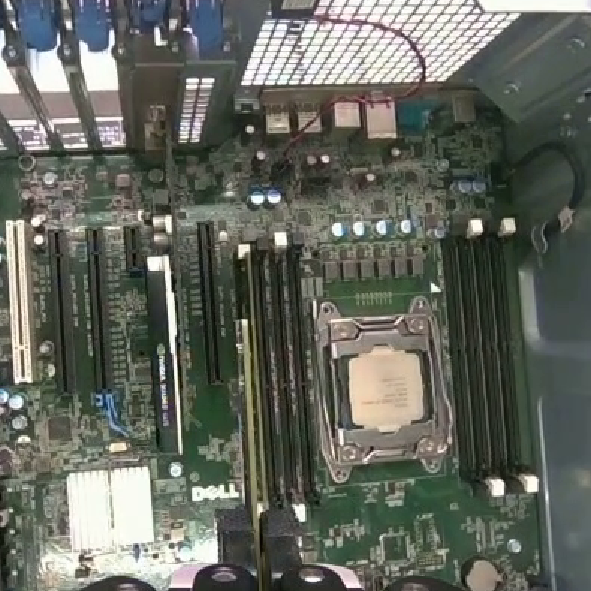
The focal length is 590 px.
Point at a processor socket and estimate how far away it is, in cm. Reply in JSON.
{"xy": [382, 391], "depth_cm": 33.5}
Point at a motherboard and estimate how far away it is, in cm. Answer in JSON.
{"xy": [210, 331], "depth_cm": 32.5}
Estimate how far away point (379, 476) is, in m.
0.341
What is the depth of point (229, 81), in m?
0.250
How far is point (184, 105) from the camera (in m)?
0.271
